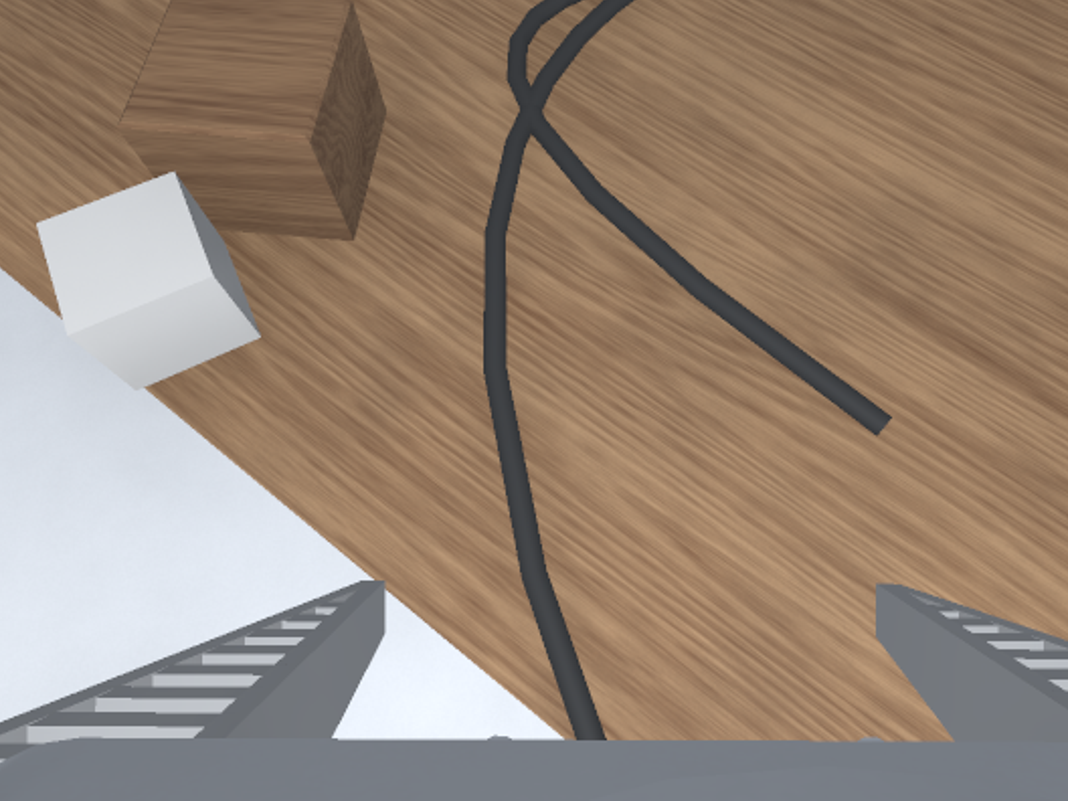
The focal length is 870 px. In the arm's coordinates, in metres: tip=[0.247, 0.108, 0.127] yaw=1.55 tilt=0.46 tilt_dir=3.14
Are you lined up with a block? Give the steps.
Block: pixel (261, 110)
Going straight down, the gripper lands at: (618, 647)
Offset right in the picture ≈ -0.097 m
Offset up in the picture ≈ 0.130 m
Picture right, in the arm's axes = (cos(yaw), sin(yaw)) = (cos(1.55), sin(1.55)) = (0.021, 1.000)
Picture up, in the arm's axes = (-sin(yaw), cos(yaw)) = (-1.000, 0.021)
Move = offset right * picture right + offset up * picture up = -0.097 * (0.021, 1.000) + 0.130 * (-1.000, 0.021) = (-0.132, -0.094) m
Goal = tip + move = (0.247, 0.108) + (-0.132, -0.094) = (0.115, 0.014) m
Distance to move = sqrt((-0.132)^2 + (-0.094)^2) = 0.162 m
Lined up (within 0.02 m)? 0.162 >= 0.02, so no
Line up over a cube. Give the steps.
Cube: pixel (146, 282)
Going straight down, the gripper lands at: (618, 647)
Offset right in the picture ≈ -0.124 m
Offset up in the picture ≈ 0.085 m
Picture right, in the arm's axes = (cos(yaw), sin(yaw)) = (cos(1.55), sin(1.55)) = (0.021, 1.000)
Picture up, in the arm's axes = (-sin(yaw), cos(yaw)) = (-1.000, 0.021)
Move = offset right * picture right + offset up * picture up = -0.124 * (0.021, 1.000) + 0.085 * (-1.000, 0.021) = (-0.088, -0.122) m
Goal = tip + move = (0.247, 0.108) + (-0.088, -0.122) = (0.159, -0.014) m
Distance to move = sqrt((-0.088)^2 + (-0.122)^2) = 0.150 m
Lined up before moving (within 0.02 m)? 0.150 >= 0.02, so no
